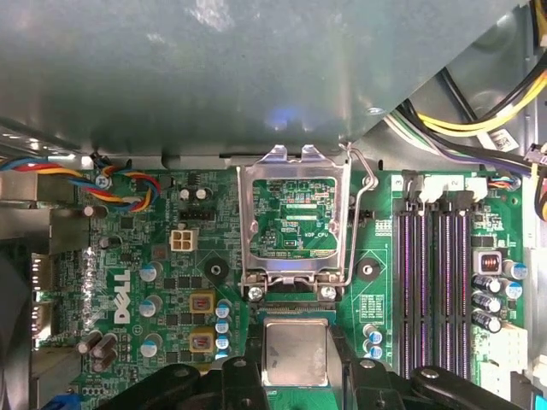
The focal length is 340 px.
Input: camera to the metal panel at pixel (214, 76) distance pls
Roughly is fine.
Output: I'd estimate 75 mm.
Input: Guess how far point (241, 269) is from the lens. Roughly is fine.
Output: About 166 mm from the camera.
Input: Which is the more faraway one, point (465, 141) or point (226, 47)?
Output: Point (465, 141), it's more distant.
Input: Give the depth of point (66, 192) relative to the camera. Roughly is fine.
Output: Around 157 mm.
Input: What's the z-distance of point (280, 389) from the camera? Roughly is fine.
Output: About 163 mm.
Input: I want to know how far point (232, 211) is from the camera. Roughly is fine.
Output: Its depth is about 166 mm.
Input: What's the camera's distance to point (48, 278)? Roughly is fine.
Output: It's roughly 159 mm from the lens.
Input: Q: distance between the metal panel at pixel (214, 76) and point (226, 47)? Roughly is fine.
Output: That's roughly 14 mm.
